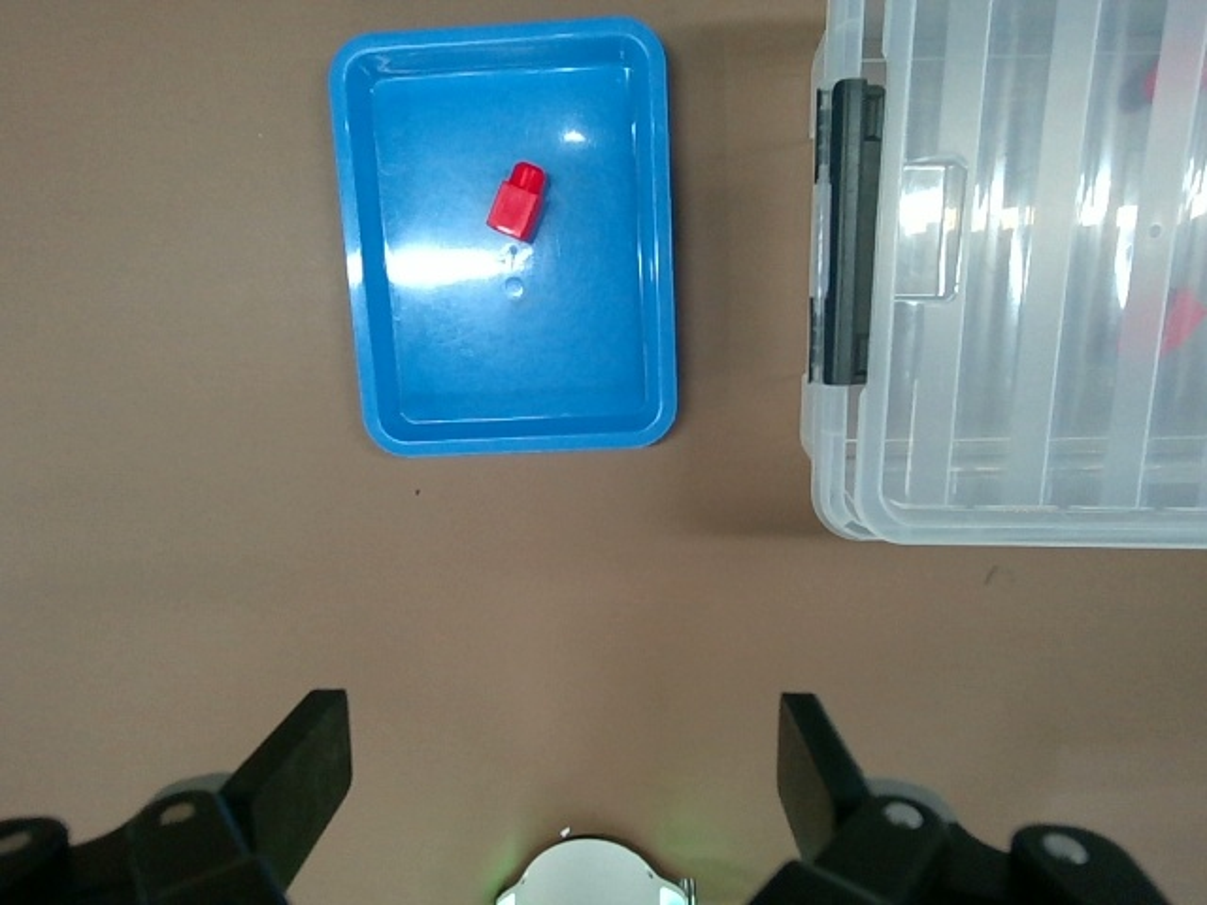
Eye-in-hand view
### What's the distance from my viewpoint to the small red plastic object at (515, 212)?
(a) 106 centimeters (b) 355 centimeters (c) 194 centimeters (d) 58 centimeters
d

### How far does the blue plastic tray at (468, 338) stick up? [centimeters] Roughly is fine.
3 centimeters

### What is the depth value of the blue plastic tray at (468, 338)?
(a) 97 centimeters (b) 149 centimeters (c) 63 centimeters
c

